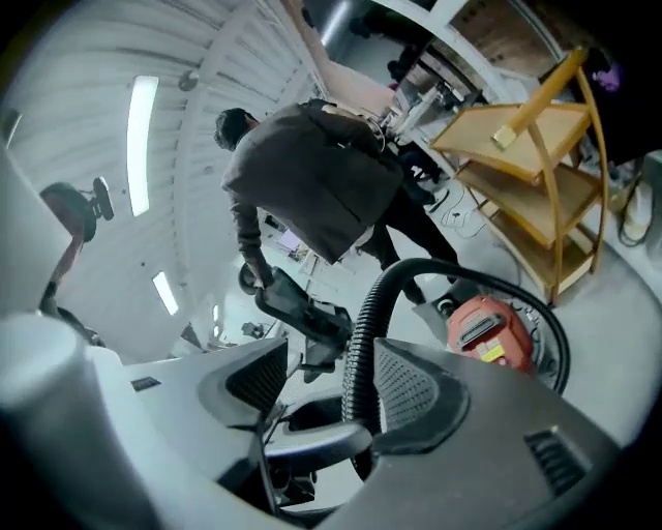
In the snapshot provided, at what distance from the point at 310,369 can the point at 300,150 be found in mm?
1151

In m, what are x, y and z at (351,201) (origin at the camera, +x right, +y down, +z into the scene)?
(0.086, -0.219, 0.537)

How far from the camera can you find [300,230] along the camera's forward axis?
0.622m

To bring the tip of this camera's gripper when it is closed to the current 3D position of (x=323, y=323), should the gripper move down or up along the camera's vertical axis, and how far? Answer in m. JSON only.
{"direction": "down", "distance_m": 0.349}

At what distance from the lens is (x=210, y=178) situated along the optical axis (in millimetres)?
2204

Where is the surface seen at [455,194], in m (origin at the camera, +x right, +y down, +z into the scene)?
(1.211, -0.644, 1.164)

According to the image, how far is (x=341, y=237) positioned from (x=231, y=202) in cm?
48.4

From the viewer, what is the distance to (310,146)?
1.534 feet

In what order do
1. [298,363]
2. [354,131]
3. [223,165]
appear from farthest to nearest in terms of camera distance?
[223,165]
[298,363]
[354,131]

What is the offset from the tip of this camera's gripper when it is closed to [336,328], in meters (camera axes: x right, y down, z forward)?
(0.071, 0.388, 0.889)

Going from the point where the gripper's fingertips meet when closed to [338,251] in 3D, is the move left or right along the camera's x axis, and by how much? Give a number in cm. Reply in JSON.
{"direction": "right", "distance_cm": 5.4}

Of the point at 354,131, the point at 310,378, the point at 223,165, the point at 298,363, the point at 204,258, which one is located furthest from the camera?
the point at 204,258

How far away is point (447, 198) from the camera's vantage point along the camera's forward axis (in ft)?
4.102

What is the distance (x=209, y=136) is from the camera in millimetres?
1589

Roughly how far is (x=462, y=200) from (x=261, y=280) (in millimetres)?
1662

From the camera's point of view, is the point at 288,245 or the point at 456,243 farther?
the point at 288,245

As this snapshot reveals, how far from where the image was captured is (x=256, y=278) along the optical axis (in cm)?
85.7

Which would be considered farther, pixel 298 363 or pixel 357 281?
pixel 357 281

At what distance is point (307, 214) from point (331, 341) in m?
0.787

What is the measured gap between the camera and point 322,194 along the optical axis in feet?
1.732

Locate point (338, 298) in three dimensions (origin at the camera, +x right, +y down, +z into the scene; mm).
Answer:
(184, 576, 2446)

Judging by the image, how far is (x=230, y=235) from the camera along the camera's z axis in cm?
417.5

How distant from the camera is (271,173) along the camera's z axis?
0.489m

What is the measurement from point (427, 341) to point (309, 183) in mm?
1093

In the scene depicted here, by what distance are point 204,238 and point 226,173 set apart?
11.135ft

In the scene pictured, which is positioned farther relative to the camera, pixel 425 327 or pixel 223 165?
pixel 223 165

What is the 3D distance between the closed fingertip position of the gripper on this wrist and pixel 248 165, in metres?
0.609
